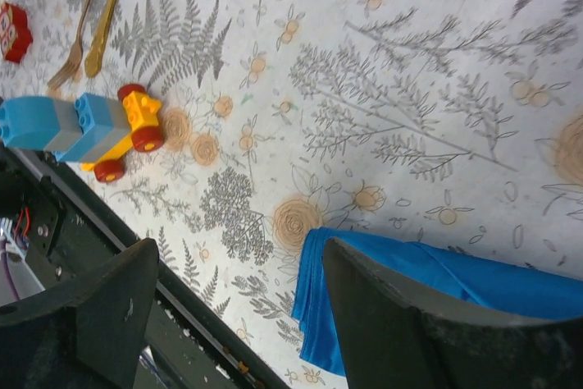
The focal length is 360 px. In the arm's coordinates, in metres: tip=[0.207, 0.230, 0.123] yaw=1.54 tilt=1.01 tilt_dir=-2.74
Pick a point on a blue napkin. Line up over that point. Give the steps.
Blue napkin: at (520, 290)
Going straight down, the gripper lands at: (335, 227)
Gap right in the picture ≈ 0.101 m
Gap up in the picture ≈ -0.028 m
Picture right, in the arm's axes = (cos(yaw), sin(yaw)) = (cos(1.54), sin(1.54)) = (0.031, 1.000)
Picture up, in the arm's axes = (-sin(yaw), cos(yaw)) = (-1.000, 0.031)
Move = gap right × picture right + gap up × picture up = 0.101 × (0.031, 1.000) + (-0.028) × (-1.000, 0.031) = (0.031, 0.100) m
New position = tip + move = (0.207, 0.230) + (0.031, 0.100) = (0.238, 0.330) m
Distance to move = √(0.031² + 0.100²) = 0.105 m
Lined up already (within 0.02 m)? 0.105 ≥ 0.02, so no
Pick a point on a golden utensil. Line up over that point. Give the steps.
Golden utensil: at (94, 57)
Going straight down, the gripper lands at: (335, 227)
Gap right in the picture ≈ -0.263 m
Gap up in the picture ≈ 0.176 m
Picture right, in the arm's axes = (cos(yaw), sin(yaw)) = (cos(1.54), sin(1.54)) = (0.031, 1.000)
Picture up, in the arm's axes = (-sin(yaw), cos(yaw)) = (-1.000, 0.031)
Move = gap right × picture right + gap up × picture up = -0.263 × (0.031, 1.000) + 0.176 × (-1.000, 0.031) = (-0.184, -0.258) m
New position = tip + move = (0.207, 0.230) + (-0.184, -0.258) = (0.023, -0.028) m
Distance to move = √((-0.184)² + (-0.258)²) = 0.317 m
Lined up already (within 0.02 m)? 0.317 ≥ 0.02, so no
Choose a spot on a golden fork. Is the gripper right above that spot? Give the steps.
Golden fork: at (70, 66)
Going straight down, the gripper lands at: (335, 227)
Gap right in the picture ≈ -0.311 m
Gap up in the picture ≈ 0.179 m
Picture right, in the arm's axes = (cos(yaw), sin(yaw)) = (cos(1.54), sin(1.54)) = (0.031, 1.000)
Picture up, in the arm's axes = (-sin(yaw), cos(yaw)) = (-1.000, 0.031)
Move = gap right × picture right + gap up × picture up = -0.311 × (0.031, 1.000) + 0.179 × (-1.000, 0.031) = (-0.189, -0.305) m
New position = tip + move = (0.207, 0.230) + (-0.189, -0.305) = (0.018, -0.075) m
Distance to move = √((-0.189)² + (-0.305)²) = 0.359 m
Lined up (within 0.02 m)? 0.359 ≥ 0.02, so no
